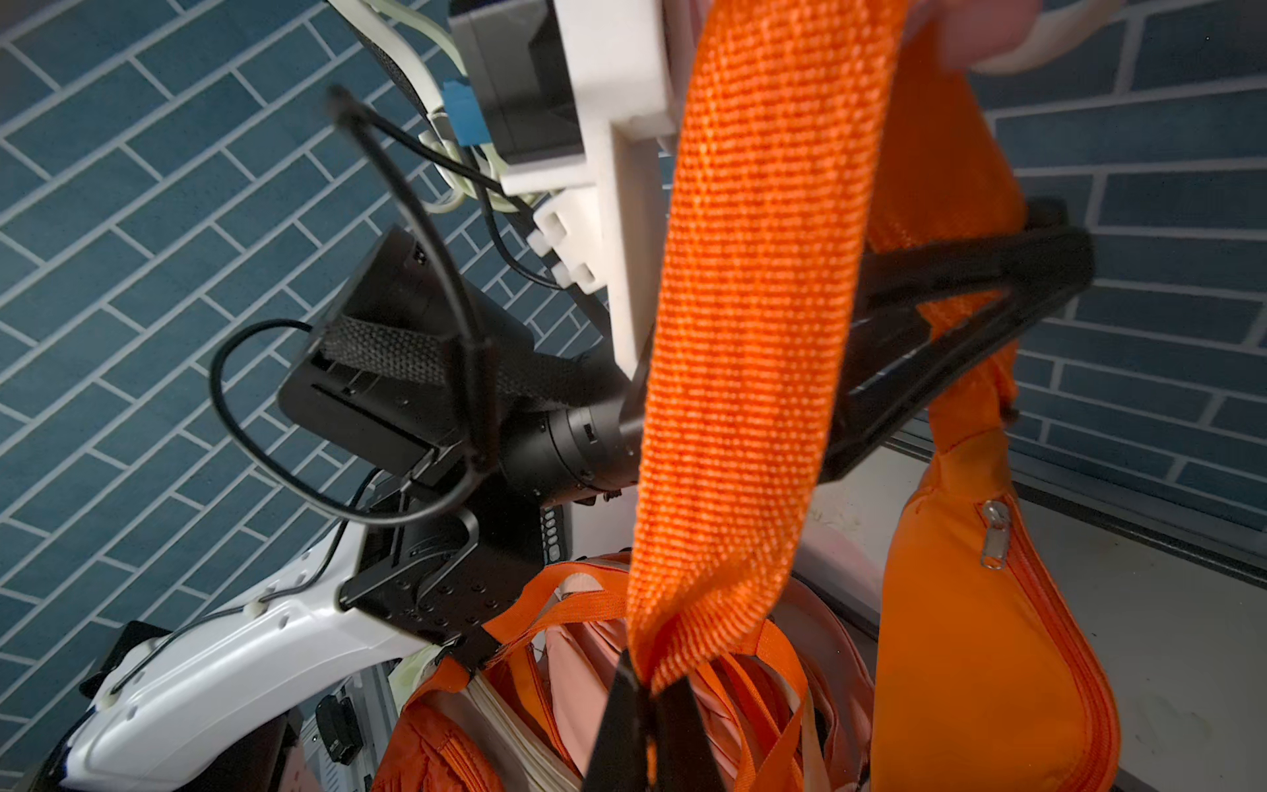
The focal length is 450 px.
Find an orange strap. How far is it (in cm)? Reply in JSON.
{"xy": [794, 61], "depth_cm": 6.0}
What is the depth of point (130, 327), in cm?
46.7
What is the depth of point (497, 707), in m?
0.427
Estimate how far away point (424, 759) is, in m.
0.399
